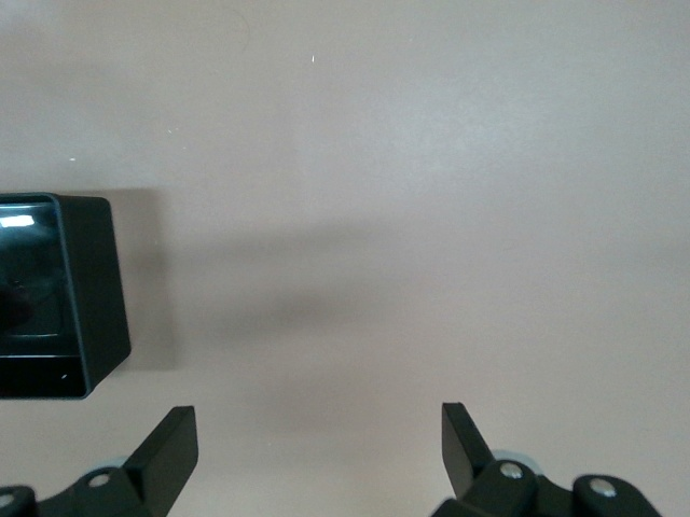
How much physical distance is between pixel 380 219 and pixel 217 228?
8.26 inches

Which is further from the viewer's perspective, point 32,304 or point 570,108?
point 32,304

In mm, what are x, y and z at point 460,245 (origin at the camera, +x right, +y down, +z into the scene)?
(139, -19, 514)

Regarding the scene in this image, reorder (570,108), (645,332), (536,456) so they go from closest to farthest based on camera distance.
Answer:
(570,108) < (645,332) < (536,456)

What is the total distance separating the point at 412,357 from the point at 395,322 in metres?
0.053

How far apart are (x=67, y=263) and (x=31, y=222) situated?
6.13 inches

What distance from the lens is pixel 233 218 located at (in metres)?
0.534

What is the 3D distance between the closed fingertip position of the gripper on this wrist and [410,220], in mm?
377

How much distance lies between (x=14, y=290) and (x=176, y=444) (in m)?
0.604

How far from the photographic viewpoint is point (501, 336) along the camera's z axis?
532mm

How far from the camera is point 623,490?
0.304 ft

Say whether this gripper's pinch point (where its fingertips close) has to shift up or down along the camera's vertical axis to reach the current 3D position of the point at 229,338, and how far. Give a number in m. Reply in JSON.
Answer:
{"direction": "down", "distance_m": 0.047}

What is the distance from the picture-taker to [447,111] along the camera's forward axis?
0.486 metres

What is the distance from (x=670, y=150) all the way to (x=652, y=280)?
153 mm

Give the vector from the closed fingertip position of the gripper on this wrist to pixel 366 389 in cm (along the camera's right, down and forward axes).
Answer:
(3.5, 11.5, 39.9)

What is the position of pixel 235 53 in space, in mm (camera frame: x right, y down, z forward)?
(-134, -247, 495)

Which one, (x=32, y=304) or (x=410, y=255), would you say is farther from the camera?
(x=32, y=304)

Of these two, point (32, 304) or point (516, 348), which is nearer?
point (516, 348)

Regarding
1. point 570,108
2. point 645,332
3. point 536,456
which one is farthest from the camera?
point 536,456

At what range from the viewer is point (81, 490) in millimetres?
99

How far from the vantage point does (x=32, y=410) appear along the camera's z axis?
0.619 meters

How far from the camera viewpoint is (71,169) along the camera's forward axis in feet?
1.775

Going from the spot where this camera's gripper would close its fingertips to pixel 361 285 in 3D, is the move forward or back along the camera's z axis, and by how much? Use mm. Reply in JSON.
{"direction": "forward", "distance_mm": 372}

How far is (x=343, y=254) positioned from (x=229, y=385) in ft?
0.810

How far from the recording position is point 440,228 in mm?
513

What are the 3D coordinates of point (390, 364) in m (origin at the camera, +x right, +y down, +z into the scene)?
(0.057, 0.138, 0.552)

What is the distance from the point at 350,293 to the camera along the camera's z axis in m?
0.539
